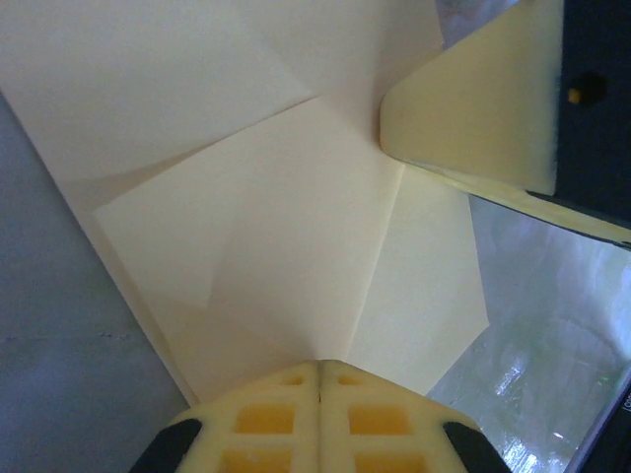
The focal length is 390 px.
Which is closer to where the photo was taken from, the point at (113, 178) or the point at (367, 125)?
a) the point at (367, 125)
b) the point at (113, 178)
b
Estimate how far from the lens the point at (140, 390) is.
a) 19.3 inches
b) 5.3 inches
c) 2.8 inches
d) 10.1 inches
c
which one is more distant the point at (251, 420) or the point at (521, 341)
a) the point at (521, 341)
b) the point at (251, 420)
a
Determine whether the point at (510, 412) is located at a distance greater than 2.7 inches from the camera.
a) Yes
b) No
a
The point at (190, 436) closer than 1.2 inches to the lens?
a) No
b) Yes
a
